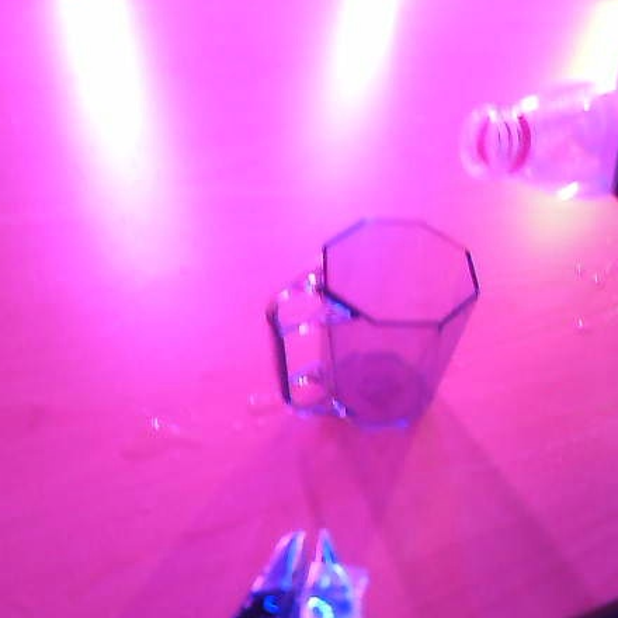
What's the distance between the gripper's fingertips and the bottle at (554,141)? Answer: 25.6 centimeters
